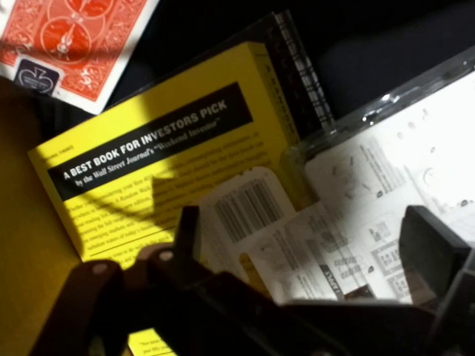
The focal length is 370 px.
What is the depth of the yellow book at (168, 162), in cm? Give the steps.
True span ≈ 13.9 cm
Edge pixels: (57, 210), (289, 111)
Span in pixels = sqrt((289 - 57)^2 + (210 - 111)^2) = 252 px
Distance = focal length * true span / span in pixels = 370 * 13.9 / 252 = 20.4 cm
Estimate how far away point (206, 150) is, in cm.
18.3
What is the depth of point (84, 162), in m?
0.20
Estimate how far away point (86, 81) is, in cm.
21.6
